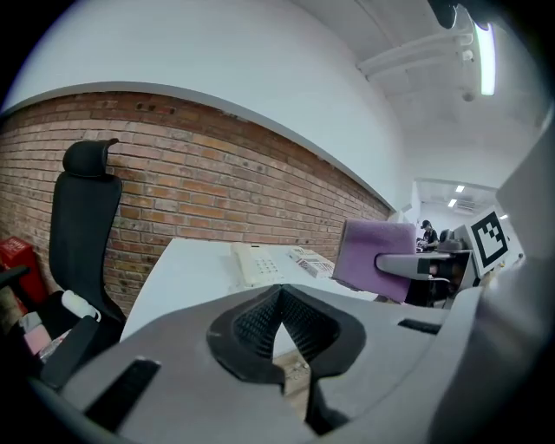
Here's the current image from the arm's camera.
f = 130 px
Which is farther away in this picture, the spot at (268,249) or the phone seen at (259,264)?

The spot at (268,249) is further away.

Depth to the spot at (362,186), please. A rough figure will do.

That's 1.33 m.

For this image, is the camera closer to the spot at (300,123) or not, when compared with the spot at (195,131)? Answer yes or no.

no

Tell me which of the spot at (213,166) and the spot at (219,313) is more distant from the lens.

Farther: the spot at (213,166)

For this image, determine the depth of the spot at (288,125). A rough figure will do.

About 0.60 m.

